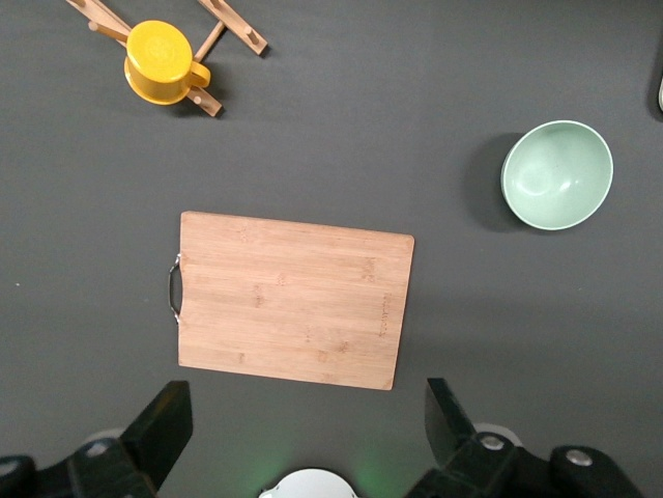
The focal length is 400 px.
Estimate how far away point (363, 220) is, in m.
0.57
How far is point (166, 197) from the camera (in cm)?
57.3
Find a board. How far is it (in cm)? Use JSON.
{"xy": [288, 300], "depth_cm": 58.4}
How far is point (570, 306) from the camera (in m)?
0.58
